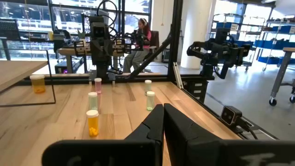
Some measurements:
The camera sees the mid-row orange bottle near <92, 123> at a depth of 35.3 centimetres.
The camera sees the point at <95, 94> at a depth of 45.7 centimetres.
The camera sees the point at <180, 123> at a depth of 7.3 centimetres.
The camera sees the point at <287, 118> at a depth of 224.0 centimetres.
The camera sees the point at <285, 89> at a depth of 351.8 centimetres.
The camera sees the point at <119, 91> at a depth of 64.9 centimetres.
